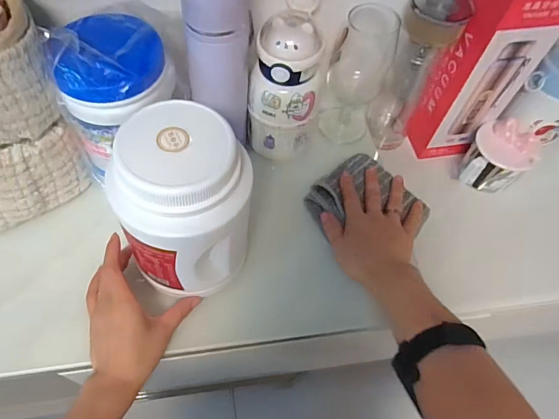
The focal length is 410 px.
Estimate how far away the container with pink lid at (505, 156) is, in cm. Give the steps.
Opposite edges: (515, 119), (465, 185)
Physical size ≈ 10.8 cm
Size in pixels = √((515 − 465)² + (185 − 119)²) = 83 px
Distance = focal length × physical size / size in pixels = 410 × 10.8 / 83 = 53.3 cm
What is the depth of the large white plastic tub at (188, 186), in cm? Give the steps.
Opposite edges: (181, 100), (182, 297)
Physical size ≈ 18.7 cm
Size in pixels = √((182 − 181)² + (297 − 100)²) = 197 px
Distance = focal length × physical size / size in pixels = 410 × 18.7 / 197 = 38.9 cm
